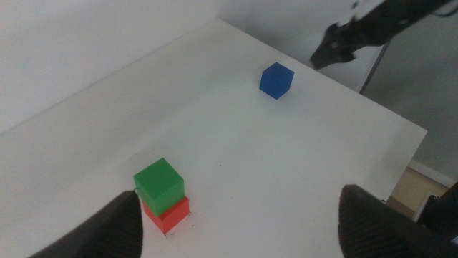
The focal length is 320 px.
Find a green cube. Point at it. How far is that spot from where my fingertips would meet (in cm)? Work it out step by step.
Where the fingertips would meet: at (242, 208), depth ~ 11.9 cm
Green cube: at (159, 183), depth ~ 43.8 cm
Ahead = object depth - fingertip depth = 43.8 - 11.9 = 31.9 cm
Right of the fingertips ~ -10.2 cm
Down from the fingertips ~ 4.2 cm
Total distance = sqrt(ahead**2 + right**2 + down**2) = sqrt(31.9**2 + (-10.2)**2 + 4.2**2) = 33.8 cm
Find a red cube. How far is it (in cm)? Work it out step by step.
Pixel: (166, 221)
Edge pixels: (150, 217), (188, 213)
Apparent size = sqrt((188 - 150)**2 + (217 - 213)**2) = 38 px
Actual size ~ 6.0 cm
Depth = focal length * actual size / apparent size = 320 * 6.0 / 38 = 50.5 cm
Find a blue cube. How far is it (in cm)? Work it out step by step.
Pixel: (277, 74)
Edge pixels: (267, 94), (284, 66)
Apparent size = sqrt((284 - 267)**2 + (94 - 66)**2) = 33 px
Actual size ~ 6.9 cm
Depth = focal length * actual size / apparent size = 320 * 6.9 / 33 = 66.9 cm
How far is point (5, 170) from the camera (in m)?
0.57
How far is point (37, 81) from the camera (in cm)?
61.4
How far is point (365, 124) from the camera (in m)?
0.67
